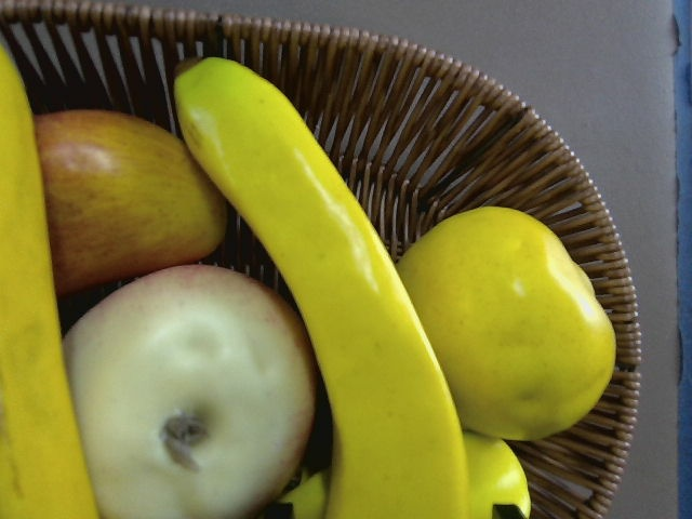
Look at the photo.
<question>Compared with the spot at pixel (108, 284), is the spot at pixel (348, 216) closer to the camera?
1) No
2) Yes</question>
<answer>2) Yes</answer>
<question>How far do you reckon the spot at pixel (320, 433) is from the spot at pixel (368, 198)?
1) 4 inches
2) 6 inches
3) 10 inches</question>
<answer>1) 4 inches</answer>
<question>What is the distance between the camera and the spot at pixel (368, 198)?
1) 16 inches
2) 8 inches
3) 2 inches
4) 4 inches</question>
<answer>2) 8 inches</answer>
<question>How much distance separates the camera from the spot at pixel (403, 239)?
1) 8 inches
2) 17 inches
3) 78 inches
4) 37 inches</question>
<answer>1) 8 inches</answer>
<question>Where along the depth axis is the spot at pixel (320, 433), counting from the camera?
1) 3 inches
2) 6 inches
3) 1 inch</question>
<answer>2) 6 inches</answer>
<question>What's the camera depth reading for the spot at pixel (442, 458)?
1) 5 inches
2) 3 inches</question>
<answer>1) 5 inches</answer>
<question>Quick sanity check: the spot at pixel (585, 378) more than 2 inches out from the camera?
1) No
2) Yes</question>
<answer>2) Yes</answer>
